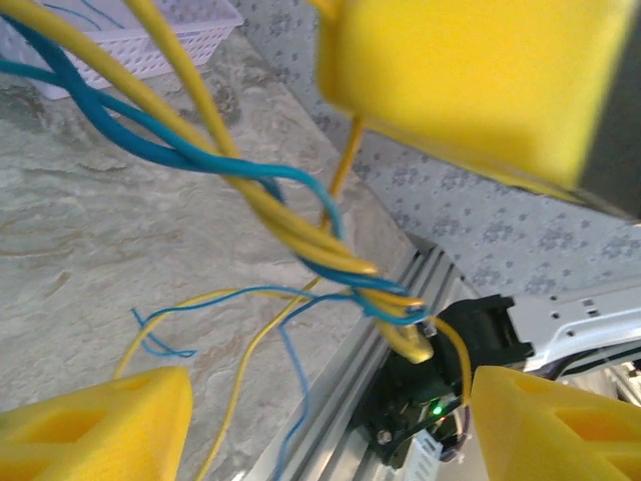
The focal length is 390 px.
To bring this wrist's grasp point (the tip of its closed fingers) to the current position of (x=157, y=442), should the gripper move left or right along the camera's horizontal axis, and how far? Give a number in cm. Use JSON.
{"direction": "left", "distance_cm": 3.5}

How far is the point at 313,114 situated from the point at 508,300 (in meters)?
0.50

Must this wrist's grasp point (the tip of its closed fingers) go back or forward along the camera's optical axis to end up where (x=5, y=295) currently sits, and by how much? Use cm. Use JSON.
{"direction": "forward", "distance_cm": 15.9}

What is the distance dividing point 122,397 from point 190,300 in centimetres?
27.1

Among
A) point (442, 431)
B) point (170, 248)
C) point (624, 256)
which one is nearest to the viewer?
point (170, 248)

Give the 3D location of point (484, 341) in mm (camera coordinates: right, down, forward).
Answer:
(145, 91, 357)

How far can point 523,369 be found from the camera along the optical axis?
0.35m

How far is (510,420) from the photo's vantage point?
75 millimetres

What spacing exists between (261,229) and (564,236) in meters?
0.48

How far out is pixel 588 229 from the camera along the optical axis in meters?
0.60

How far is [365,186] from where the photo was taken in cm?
65.0

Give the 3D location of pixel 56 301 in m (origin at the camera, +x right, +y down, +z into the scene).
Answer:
(-0.186, 0.041, 0.269)

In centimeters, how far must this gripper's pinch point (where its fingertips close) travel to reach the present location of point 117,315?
25.2

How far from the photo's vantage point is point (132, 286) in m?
0.31

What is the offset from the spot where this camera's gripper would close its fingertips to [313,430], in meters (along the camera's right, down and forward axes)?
(-0.011, 0.134, 0.257)

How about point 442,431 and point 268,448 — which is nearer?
point 268,448

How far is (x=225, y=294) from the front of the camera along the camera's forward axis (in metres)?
0.36

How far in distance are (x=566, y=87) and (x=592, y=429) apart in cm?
6.0

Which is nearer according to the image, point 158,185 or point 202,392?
point 202,392

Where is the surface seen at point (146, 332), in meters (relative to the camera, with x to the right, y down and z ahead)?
(-0.135, 0.069, 0.296)

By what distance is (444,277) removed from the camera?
668 millimetres

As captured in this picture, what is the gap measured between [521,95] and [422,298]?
0.56 metres

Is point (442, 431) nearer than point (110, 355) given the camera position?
No

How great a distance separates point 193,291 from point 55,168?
0.489ft

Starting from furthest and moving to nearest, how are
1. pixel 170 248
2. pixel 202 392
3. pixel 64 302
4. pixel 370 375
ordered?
pixel 370 375 → pixel 170 248 → pixel 202 392 → pixel 64 302

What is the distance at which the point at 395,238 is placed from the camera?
625 mm

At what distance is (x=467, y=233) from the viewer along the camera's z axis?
0.68 meters
